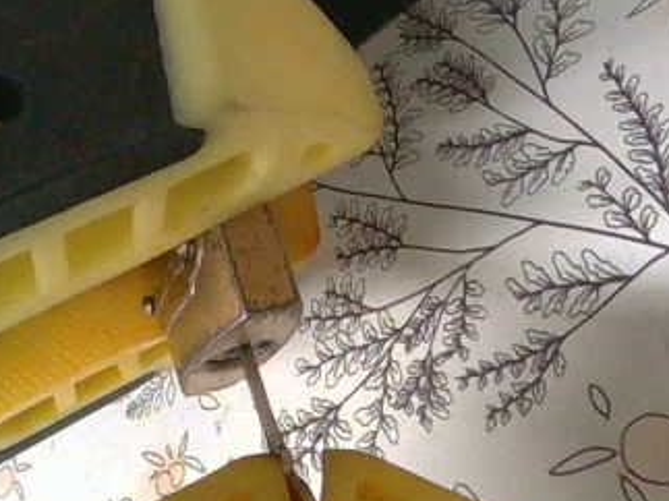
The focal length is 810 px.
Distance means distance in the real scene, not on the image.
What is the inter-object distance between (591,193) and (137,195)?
74 mm

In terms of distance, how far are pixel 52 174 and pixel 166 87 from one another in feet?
0.043

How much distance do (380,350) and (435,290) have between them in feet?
0.047

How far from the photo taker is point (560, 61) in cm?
13.3

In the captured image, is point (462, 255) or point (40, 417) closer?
point (40, 417)

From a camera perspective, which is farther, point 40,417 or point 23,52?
point 40,417

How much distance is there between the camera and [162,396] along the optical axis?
17.2 centimetres

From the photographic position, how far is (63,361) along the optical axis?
10.3 centimetres

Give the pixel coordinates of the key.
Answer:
(264, 415)

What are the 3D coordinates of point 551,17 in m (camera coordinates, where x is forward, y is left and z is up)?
(0.137, -0.037, 0.040)

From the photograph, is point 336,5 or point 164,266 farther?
point 336,5

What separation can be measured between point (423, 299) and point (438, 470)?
0.090 ft

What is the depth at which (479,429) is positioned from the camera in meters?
0.123

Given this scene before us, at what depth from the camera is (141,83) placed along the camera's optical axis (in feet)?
0.229

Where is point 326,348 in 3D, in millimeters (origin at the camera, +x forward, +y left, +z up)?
(147, 2, -17)

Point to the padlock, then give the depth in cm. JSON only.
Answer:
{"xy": [239, 295], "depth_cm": 8.9}

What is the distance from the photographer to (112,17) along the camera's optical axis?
2.82 inches

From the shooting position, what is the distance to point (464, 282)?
132 mm

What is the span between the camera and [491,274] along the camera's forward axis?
0.424ft
